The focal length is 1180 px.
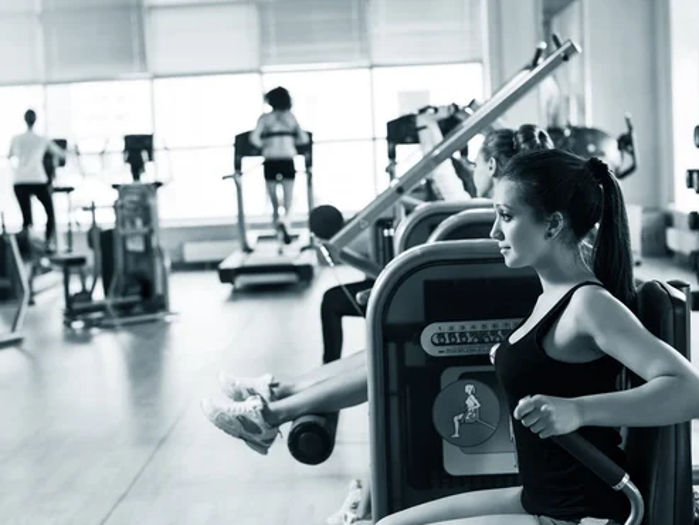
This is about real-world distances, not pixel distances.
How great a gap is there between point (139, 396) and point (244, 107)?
743 centimetres

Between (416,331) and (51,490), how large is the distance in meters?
1.73

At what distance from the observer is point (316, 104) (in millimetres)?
12472

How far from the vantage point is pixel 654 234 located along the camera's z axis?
10.6 m

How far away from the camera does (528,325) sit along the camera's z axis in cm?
183

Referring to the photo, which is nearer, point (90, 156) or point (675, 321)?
point (675, 321)

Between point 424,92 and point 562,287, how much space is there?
10.8m

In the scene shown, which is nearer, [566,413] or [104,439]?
[566,413]

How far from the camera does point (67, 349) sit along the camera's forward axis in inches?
273

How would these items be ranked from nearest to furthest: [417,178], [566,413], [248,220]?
[566,413]
[417,178]
[248,220]

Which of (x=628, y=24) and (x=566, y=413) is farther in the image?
(x=628, y=24)

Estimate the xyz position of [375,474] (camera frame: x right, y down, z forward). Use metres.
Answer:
(0.06, 0.47, 2.62)

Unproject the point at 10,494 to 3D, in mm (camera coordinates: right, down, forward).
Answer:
(-1097, 751, 3801)

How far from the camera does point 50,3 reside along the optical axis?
12.3 metres

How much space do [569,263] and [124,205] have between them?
6.62 m

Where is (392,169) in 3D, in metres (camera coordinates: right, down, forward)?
(0.22, -0.48, 6.16)

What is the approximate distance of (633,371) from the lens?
1.69m

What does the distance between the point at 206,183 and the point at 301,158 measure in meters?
1.07

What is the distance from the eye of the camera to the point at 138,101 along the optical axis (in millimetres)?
12414

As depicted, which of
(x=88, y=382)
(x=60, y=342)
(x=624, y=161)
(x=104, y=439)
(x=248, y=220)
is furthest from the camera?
(x=248, y=220)

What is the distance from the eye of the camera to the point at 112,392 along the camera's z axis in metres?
5.51

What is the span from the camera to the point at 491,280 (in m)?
2.68

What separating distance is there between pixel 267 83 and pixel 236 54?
0.44m
